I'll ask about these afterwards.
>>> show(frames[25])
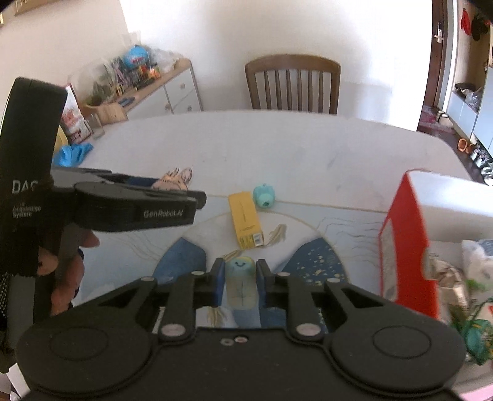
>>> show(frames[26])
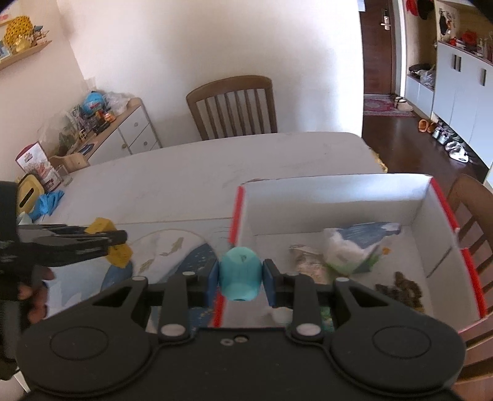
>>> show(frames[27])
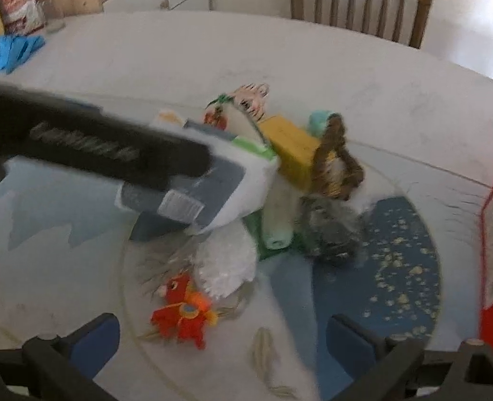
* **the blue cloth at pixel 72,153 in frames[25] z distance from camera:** 53.4 cm
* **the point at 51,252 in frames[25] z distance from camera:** 9.8 cm
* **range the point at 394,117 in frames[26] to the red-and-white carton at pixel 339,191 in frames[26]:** 251.5 cm
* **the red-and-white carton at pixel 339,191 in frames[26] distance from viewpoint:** 29.2 cm
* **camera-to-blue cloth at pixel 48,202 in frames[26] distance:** 61.2 cm
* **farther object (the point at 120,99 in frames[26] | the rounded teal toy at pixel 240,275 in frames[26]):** the point at 120,99 in frames[26]
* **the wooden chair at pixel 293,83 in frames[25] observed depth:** 99.5 cm
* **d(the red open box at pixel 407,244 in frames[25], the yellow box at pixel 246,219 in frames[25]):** 18.6 cm
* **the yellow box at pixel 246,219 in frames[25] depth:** 28.1 cm
